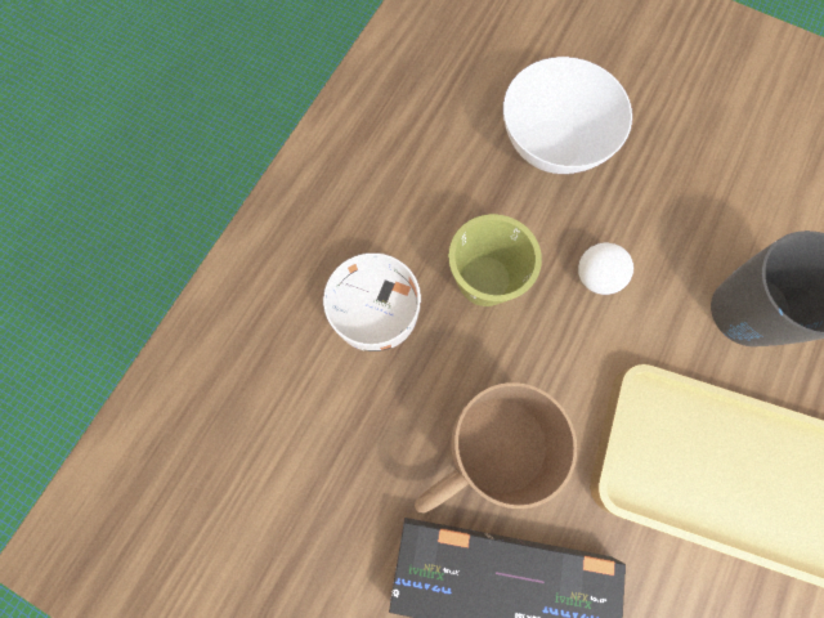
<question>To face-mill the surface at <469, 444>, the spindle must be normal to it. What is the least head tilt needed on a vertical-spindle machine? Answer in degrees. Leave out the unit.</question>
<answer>0</answer>
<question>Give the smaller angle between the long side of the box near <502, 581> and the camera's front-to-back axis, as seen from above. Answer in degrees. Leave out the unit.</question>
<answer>80</answer>
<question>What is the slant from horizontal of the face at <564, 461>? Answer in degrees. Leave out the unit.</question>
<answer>89</answer>
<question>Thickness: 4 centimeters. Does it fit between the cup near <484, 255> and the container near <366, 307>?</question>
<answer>No</answer>
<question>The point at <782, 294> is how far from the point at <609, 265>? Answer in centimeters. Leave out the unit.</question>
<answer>16</answer>
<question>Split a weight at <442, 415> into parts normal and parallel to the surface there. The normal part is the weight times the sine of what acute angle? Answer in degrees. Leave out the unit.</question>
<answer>90</answer>
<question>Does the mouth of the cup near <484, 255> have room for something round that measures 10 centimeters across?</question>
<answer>No</answer>
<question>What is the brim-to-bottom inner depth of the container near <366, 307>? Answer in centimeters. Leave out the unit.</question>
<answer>3</answer>
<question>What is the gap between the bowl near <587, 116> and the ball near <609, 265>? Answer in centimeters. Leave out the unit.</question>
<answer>6</answer>
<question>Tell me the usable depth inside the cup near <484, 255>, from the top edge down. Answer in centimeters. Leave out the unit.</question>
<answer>5</answer>
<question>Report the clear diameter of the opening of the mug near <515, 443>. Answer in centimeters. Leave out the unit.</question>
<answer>8</answer>
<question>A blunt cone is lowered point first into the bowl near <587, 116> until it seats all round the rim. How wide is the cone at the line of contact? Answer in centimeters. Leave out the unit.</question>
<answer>11</answer>
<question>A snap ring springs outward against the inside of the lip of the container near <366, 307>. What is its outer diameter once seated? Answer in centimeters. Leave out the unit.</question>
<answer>7</answer>
